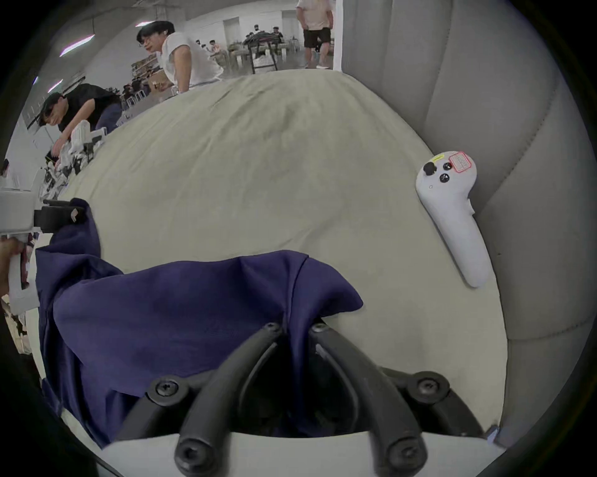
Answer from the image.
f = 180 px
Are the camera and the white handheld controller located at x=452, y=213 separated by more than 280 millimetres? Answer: No
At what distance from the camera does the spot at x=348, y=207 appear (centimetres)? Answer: 14.9
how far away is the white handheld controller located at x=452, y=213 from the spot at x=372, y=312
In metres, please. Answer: 0.112
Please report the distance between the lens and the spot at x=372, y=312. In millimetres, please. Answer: 110
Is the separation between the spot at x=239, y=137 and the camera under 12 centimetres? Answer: No
